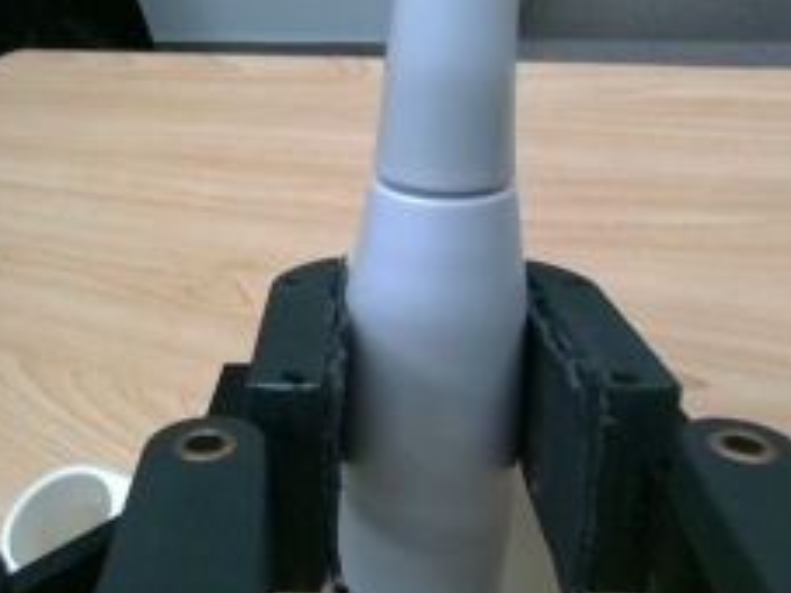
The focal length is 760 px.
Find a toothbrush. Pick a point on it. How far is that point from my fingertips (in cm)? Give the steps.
Where the fingertips would meet: pixel (421, 319), depth: about 11.2 cm
Toothbrush: pixel (437, 207), depth: about 8.5 cm
Ahead = object depth - fingertip depth = 8.5 - 11.2 = -2.7 cm
Right of the fingertips: about 0.0 cm
Down from the fingertips: about -1.4 cm
Distance = sqrt(ahead^2 + right^2 + down^2) = sqrt((-2.7)^2 + 0.0^2 + (-1.4)^2) = 3.0 cm
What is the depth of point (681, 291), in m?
0.266
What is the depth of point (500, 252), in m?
0.087
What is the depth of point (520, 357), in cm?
9.3
